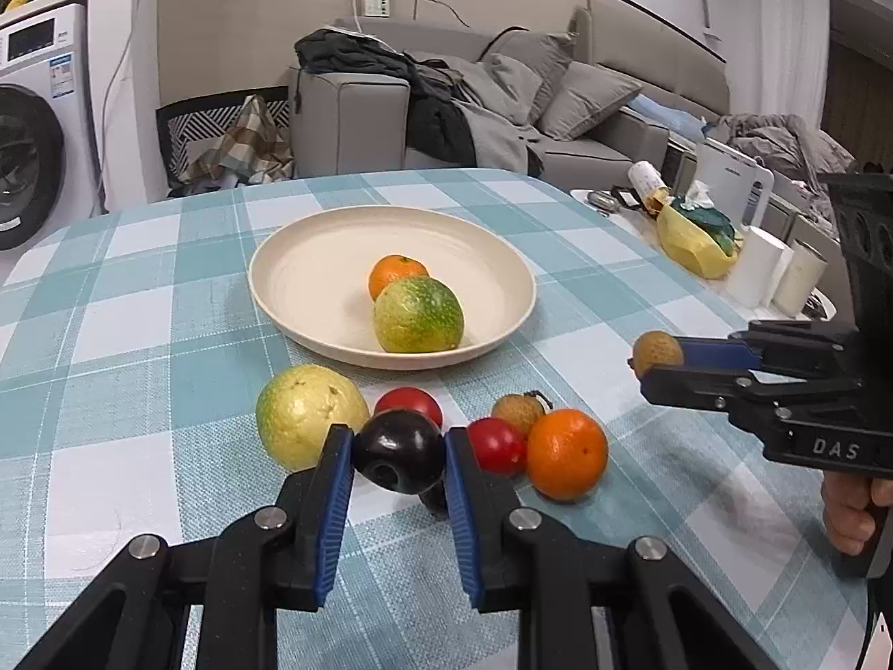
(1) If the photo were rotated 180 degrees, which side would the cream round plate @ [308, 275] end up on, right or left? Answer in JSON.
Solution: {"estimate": "right"}
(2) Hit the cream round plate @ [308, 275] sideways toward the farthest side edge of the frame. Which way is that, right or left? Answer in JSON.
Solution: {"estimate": "right"}
